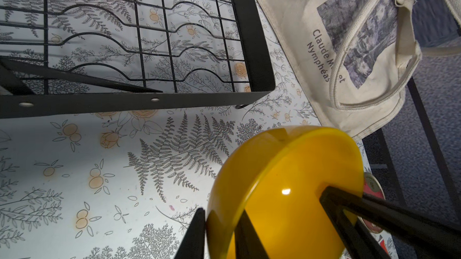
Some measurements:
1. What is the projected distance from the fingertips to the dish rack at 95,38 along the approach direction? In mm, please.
172
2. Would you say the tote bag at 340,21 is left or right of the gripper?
right
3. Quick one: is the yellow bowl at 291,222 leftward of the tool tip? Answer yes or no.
no
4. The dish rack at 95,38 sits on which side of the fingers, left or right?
left
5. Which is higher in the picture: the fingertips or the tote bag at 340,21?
the tote bag at 340,21
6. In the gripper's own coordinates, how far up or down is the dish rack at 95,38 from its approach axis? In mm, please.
up 73
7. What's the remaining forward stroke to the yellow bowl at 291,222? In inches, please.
0.9
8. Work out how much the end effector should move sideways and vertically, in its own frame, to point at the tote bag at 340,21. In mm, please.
right 208, up 91
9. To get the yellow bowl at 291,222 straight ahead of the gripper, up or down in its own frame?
down
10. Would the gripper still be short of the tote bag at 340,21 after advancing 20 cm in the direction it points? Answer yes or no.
yes
